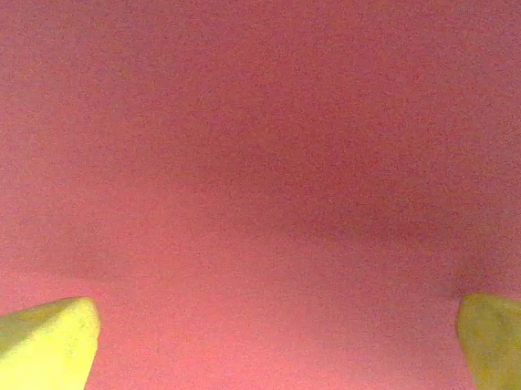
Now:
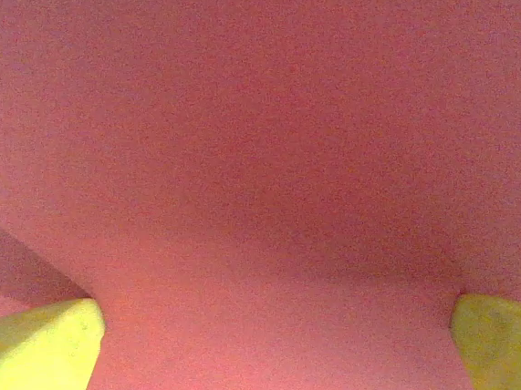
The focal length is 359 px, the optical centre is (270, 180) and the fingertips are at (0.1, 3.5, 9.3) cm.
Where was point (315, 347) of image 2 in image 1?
[314, 320]
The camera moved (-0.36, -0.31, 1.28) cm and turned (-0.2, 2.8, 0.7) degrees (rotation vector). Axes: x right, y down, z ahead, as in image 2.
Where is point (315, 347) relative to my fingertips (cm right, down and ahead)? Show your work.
Same point in image 1: (314, 320)
Lens distortion: small
Corrected for the turn = (314, 320) rotated by (0.2, -2.8, -0.7) degrees = (298, 317)
Shift in y = 317 - 347 = -30 px
Pixels from centre = 317 - 180 = 137 px
Depth = (focal length · move down - pixels from centre · move ahead) / shift = (359 · (-0.31) - 137 · 1.28) / (-30) = (-111.29 - 175.36) / (-30) = -286.65 / (-30) = 9.6 cm
Right of the camera = (x - centre x) · depth / focal length = (315 - 270) · 9.6 / 359 = 1.2 cm
Down from the camera = (y - centre y) · depth / focal length = (347 - 180) · 9.6 / 359 = 4.5 cm
Offset = (right, down, depth) - fingertips = (1.2, 4.5, 9.6) - (0.1, 3.5, 9.3) = (1.1, 1.0, 0.3) cm
Between the fingers? yes
